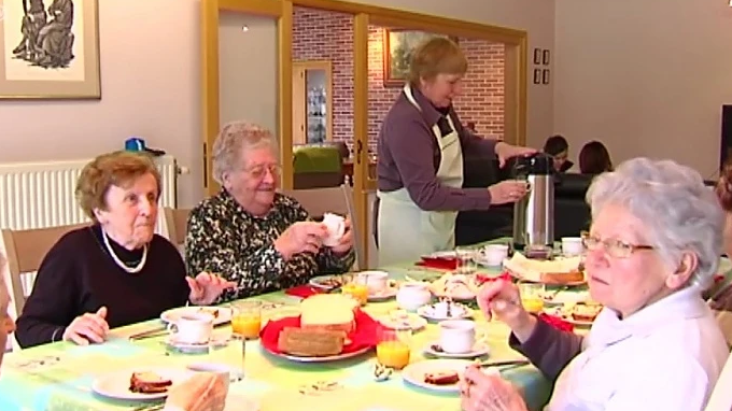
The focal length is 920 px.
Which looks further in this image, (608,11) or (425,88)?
(608,11)

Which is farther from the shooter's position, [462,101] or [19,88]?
[462,101]

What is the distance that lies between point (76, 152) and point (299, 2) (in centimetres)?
182

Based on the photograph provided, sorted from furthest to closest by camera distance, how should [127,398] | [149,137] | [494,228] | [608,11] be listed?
[608,11] → [494,228] → [149,137] → [127,398]

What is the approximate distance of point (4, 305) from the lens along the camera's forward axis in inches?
52.7

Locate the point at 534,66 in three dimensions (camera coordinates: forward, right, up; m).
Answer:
(8.58, 1.56, 1.29)

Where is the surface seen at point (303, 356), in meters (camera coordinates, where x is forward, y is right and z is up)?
(1.91, -0.13, -0.31)

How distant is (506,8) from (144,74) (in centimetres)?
424

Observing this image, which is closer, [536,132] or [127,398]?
[127,398]

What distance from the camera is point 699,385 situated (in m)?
1.45

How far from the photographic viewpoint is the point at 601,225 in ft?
5.52

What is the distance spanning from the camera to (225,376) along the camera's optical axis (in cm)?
157

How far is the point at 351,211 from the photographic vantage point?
11.3 ft

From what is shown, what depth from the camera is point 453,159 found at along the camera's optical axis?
3680 millimetres

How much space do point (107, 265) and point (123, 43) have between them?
2395 mm

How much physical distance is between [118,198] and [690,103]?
702 cm

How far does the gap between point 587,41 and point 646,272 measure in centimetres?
758

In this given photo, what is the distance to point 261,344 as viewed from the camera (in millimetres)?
2056

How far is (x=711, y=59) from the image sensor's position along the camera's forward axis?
27.1 ft

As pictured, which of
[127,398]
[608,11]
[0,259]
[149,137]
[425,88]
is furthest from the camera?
[608,11]

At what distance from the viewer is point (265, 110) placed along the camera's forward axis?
17.4 feet

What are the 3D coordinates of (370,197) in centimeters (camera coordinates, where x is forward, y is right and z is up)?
(653, 3, 6)

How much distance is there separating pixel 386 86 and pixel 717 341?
890 cm
